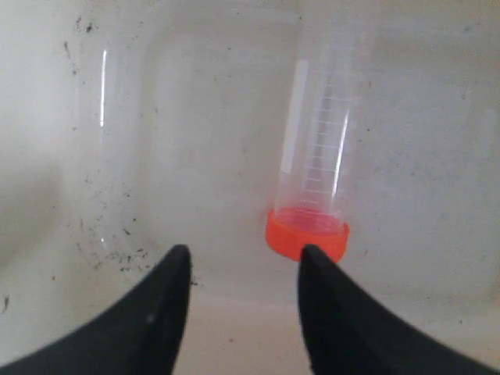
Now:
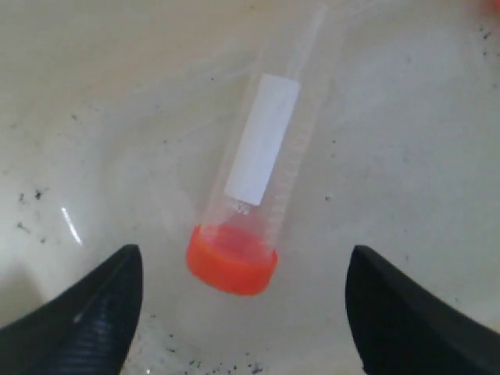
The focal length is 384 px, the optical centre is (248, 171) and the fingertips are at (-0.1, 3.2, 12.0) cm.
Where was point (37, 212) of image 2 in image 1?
[82, 44]
